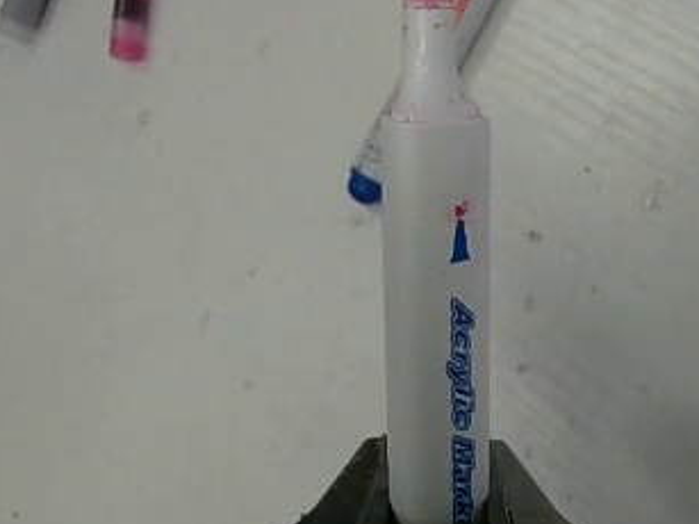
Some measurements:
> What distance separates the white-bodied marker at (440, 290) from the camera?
Approximately 9.7 centimeters.
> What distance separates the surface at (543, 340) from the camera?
Approximately 21.0 centimeters.
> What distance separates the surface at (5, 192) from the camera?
Approximately 31.5 centimeters.
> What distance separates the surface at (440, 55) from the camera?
Approximately 9.6 centimeters.
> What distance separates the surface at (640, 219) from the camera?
Approximately 20.1 centimeters.
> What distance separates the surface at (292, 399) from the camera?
Approximately 24.5 centimeters.
